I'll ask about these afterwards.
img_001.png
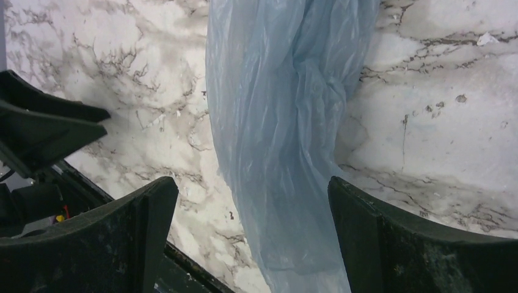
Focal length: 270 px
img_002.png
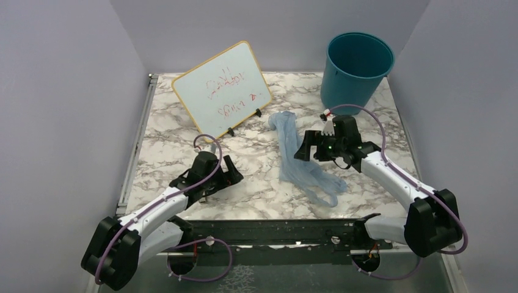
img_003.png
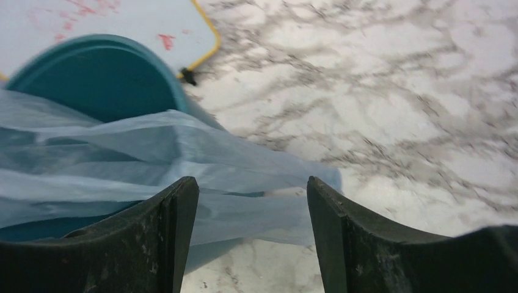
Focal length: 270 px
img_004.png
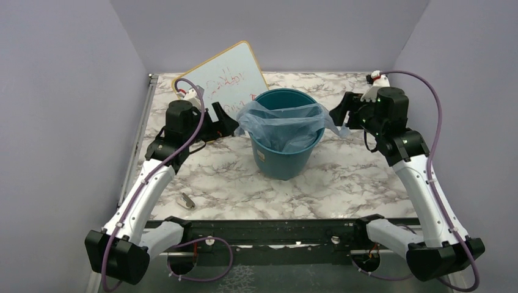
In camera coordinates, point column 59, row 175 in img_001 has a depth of 19.0 inches.
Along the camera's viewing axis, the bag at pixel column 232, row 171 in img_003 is 7.5 inches out.
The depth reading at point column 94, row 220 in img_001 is 3.3 inches.
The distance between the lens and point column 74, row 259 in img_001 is 2.7 inches.
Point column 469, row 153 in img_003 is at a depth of 14.5 inches.
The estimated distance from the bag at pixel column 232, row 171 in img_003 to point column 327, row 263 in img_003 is 4.1 inches.
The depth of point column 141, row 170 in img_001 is 14.3 inches.
